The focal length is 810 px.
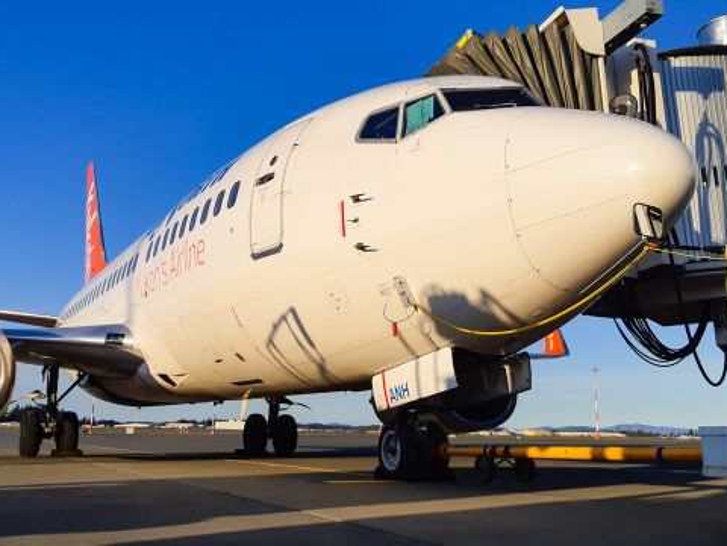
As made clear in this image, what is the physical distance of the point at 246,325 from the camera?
8952mm

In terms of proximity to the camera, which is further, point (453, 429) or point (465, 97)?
point (453, 429)

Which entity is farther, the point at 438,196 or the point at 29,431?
the point at 29,431

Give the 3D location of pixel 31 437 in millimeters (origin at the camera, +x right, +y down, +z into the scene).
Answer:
(-5866, 2900, 14176)

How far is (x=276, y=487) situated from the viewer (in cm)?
761

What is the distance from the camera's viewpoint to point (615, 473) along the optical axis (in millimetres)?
10274

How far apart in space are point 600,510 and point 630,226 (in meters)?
2.03

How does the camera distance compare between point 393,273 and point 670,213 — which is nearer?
point 670,213

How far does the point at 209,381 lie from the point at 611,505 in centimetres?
605

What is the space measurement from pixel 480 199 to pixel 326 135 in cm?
243

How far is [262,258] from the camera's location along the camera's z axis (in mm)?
8390

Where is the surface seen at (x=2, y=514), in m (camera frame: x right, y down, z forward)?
(-2.52, 1.69, 5.61)

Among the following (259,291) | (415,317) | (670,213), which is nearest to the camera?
(670,213)

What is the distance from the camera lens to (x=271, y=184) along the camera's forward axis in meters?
8.55

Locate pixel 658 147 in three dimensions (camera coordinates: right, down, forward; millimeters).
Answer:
(2054, -872, 5764)

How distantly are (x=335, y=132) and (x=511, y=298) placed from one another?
2.77 metres

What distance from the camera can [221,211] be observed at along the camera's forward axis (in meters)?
9.66

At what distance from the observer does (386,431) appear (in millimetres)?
8099

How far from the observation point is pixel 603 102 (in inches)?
516

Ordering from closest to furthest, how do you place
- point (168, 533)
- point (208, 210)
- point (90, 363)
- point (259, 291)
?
point (168, 533), point (259, 291), point (208, 210), point (90, 363)

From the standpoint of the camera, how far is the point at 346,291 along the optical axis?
741 cm

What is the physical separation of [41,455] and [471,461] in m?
7.71

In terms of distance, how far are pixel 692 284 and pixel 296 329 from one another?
7.41 meters
